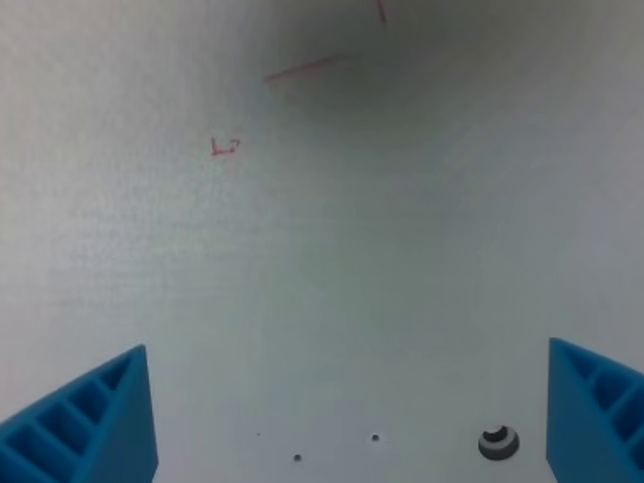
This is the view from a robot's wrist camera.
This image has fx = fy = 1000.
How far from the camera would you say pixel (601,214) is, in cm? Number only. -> 41.1
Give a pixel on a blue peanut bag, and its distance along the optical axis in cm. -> Not visible.
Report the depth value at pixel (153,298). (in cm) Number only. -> 42.3
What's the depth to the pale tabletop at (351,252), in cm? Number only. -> 41.6
